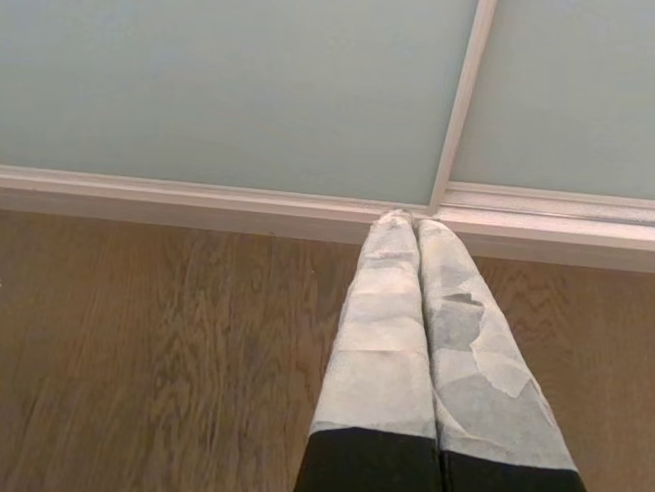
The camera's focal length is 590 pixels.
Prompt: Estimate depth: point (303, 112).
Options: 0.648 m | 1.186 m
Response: 0.648 m

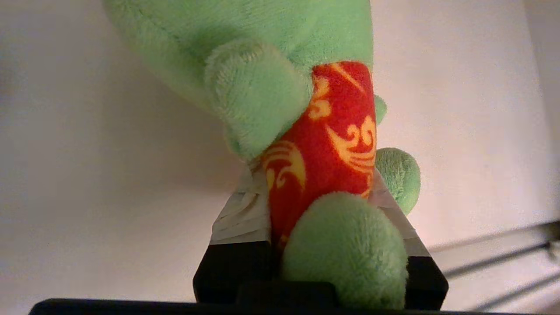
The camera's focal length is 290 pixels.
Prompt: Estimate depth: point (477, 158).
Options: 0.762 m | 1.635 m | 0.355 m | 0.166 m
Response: 0.355 m

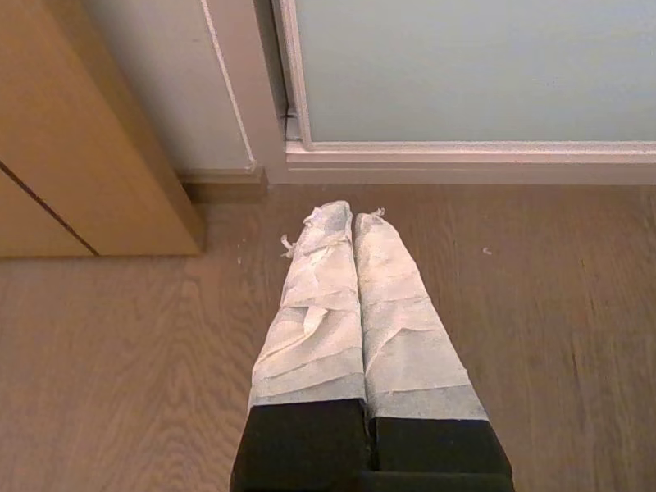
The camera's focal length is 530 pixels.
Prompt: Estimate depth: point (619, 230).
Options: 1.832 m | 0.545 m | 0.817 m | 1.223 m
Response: 0.817 m

